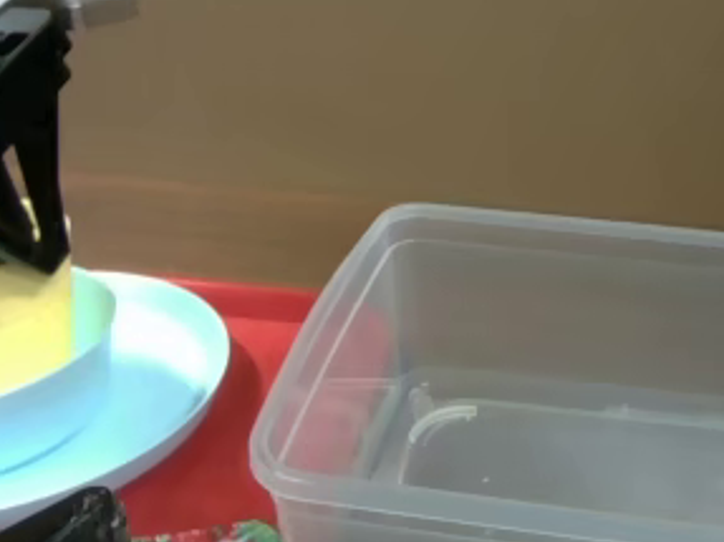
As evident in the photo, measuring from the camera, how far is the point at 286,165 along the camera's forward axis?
0.65 meters

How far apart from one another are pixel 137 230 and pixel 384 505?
41.7 cm

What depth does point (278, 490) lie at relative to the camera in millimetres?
228

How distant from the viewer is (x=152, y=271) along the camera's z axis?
54.4 centimetres

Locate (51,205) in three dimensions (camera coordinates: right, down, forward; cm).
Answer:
(-11.6, -2.6, 34.0)

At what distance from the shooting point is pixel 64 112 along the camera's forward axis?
673 mm

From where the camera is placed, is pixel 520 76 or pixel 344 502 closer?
pixel 344 502

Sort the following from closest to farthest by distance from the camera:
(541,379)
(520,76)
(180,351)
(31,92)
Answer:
(31,92)
(541,379)
(180,351)
(520,76)

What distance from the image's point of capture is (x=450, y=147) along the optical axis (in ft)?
2.00

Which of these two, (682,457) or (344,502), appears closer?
(344,502)

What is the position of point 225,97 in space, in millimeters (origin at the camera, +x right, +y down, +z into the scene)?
(-98, -130, 634)

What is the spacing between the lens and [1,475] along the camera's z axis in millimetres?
365

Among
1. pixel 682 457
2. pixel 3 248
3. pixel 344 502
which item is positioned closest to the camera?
pixel 344 502

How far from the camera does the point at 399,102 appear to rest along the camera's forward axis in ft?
1.98

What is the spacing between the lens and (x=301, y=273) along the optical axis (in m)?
0.54

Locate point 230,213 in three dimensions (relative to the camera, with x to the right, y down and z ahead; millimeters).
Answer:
(-91, -43, 623)

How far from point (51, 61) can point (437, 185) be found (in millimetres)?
364

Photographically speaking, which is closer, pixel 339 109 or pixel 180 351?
pixel 180 351

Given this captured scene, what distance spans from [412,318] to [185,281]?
17.7cm

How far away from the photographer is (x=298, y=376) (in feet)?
0.86

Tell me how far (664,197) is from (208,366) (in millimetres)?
358

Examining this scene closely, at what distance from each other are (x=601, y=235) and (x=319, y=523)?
178mm

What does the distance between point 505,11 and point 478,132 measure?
0.301ft
